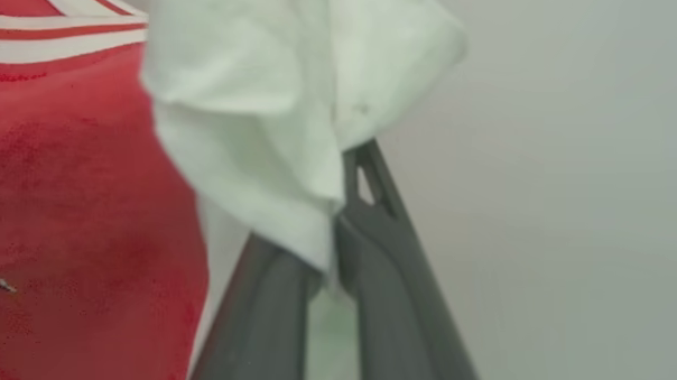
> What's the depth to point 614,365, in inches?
It's about 14.3 inches away.
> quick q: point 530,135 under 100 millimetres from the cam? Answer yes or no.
no
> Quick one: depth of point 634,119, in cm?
The camera is 28.1 centimetres from point 634,119.
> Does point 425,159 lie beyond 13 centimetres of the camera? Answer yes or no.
yes
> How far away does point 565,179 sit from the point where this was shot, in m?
It's about 0.309 metres away.
